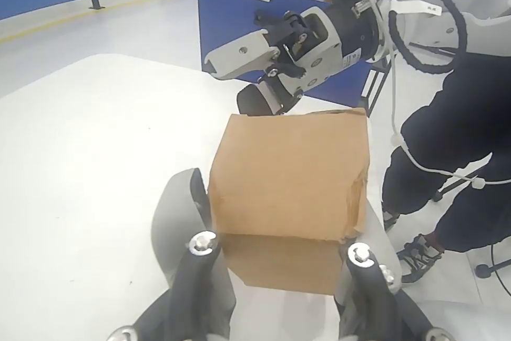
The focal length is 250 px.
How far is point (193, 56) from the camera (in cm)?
234.5
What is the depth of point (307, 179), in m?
0.104
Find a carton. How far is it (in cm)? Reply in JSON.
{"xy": [289, 180], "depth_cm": 10.5}
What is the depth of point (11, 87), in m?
1.593
